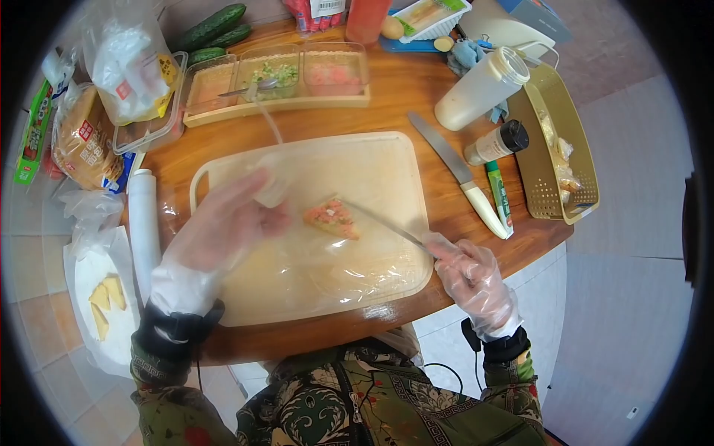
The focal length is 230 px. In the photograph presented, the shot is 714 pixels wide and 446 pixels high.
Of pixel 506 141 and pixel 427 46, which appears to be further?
pixel 427 46

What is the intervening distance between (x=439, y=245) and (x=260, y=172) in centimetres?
21.6

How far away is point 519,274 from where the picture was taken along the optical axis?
122.1cm

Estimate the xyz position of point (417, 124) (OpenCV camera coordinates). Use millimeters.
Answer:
(105, -168, 325)

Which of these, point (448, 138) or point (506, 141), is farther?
point (448, 138)

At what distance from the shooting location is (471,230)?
13.28 inches

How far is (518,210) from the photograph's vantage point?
0.35 meters

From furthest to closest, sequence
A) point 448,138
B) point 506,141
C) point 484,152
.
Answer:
1. point 448,138
2. point 484,152
3. point 506,141

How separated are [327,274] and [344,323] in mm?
79

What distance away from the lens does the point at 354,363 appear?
0.891 ft

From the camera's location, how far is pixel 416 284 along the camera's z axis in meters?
0.32

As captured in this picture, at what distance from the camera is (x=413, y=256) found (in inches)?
12.41

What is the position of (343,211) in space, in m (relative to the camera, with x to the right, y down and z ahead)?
(-0.009, -0.023, 0.284)

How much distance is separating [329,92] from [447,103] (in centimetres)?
17.5

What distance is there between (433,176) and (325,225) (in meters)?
0.18

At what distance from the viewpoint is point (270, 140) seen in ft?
0.96

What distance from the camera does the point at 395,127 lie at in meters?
0.32

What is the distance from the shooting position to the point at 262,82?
0.27 meters

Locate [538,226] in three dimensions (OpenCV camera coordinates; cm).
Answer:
(39.4, -0.7, 36.1)

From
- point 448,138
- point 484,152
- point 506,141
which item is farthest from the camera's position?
point 448,138

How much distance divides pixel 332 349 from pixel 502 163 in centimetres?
44.6

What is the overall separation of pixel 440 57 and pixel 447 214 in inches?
12.35
